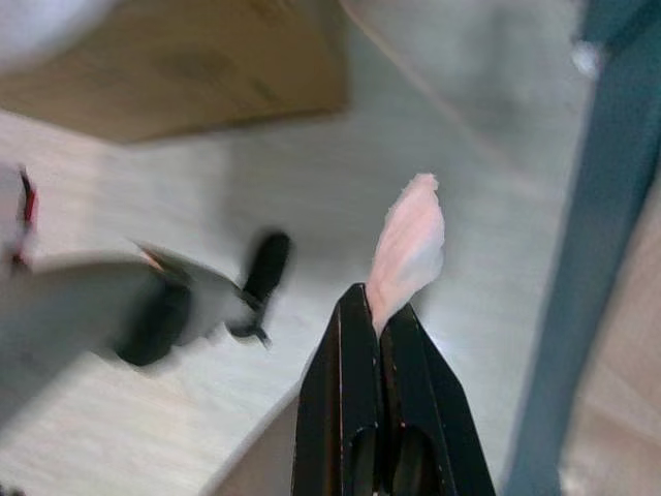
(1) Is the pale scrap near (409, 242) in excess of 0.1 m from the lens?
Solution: no
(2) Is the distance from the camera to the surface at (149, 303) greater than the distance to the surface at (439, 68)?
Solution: no
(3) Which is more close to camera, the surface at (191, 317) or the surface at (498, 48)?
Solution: surface at (191, 317)
